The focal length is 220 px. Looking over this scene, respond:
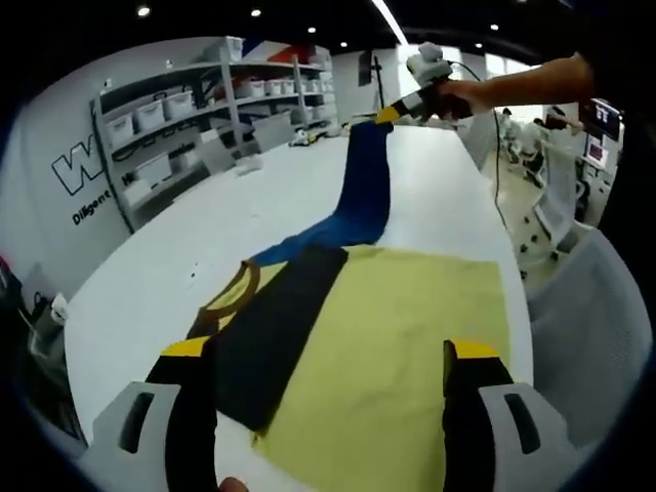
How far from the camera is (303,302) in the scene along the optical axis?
295 mm

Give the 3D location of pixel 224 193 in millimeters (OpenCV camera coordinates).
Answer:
(-407, -198, 739)

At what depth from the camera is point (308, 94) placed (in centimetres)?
317.4

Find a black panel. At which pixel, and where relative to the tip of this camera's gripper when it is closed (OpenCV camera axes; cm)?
[277, 328], offset (-6.9, 5.8, 14.0)

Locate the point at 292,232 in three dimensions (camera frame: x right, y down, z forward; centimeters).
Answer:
(-8.3, -2.8, 45.1)

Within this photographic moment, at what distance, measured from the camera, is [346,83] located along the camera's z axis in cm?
404.8

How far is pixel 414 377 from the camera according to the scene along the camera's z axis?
19.4 cm

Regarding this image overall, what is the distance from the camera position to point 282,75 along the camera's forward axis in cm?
289.1

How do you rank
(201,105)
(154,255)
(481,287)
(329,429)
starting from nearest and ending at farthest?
(329,429), (481,287), (154,255), (201,105)

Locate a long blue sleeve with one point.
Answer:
[369,185]

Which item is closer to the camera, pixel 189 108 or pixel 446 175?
pixel 446 175

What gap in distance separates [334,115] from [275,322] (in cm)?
504.1

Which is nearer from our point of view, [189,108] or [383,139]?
[383,139]

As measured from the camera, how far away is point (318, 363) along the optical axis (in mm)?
225

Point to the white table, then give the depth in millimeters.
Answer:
[185, 236], 517 millimeters

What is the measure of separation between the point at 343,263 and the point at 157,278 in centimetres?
42.7

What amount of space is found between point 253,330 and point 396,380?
0.190 metres

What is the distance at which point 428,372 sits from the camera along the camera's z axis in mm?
195

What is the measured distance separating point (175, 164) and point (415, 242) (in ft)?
8.512

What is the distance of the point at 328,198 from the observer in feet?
1.840

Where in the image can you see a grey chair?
[595, 308]

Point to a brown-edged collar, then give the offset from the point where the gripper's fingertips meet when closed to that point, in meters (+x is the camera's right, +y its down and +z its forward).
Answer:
(235, 292), offset (-0.155, 0.026, 0.198)
